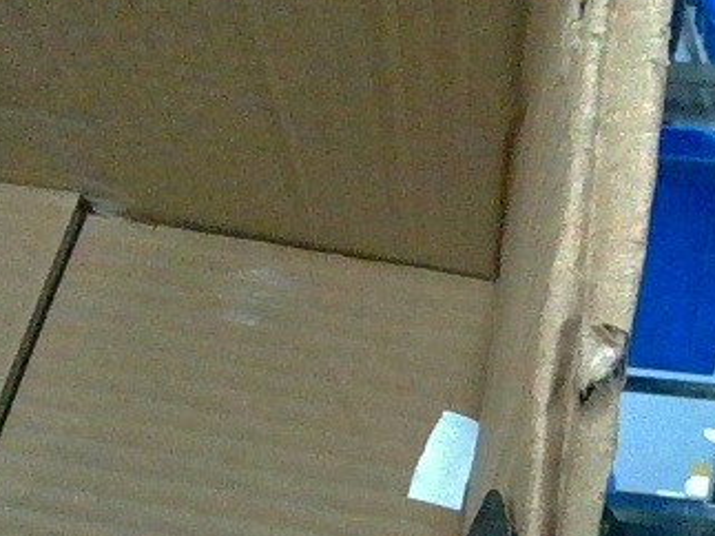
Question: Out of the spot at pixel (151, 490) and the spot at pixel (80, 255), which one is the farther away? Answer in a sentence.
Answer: Of the spot at pixel (151, 490) and the spot at pixel (80, 255), the one farther from the camera is the spot at pixel (80, 255).

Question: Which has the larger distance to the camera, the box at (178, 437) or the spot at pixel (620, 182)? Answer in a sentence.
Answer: Seen from the camera, of the box at (178, 437) and the spot at pixel (620, 182) the further one is the box at (178, 437).

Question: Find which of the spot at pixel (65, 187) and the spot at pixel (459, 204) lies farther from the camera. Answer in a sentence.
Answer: Between the spot at pixel (459, 204) and the spot at pixel (65, 187), the one that lies farther from the camera is the spot at pixel (65, 187).

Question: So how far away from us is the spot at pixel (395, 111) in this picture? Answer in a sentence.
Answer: The depth at the spot at pixel (395, 111) is 0.236 m.

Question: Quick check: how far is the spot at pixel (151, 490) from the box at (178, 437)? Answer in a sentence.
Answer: distance from the spot at pixel (151, 490) to the box at (178, 437) is roughly 0.018 m

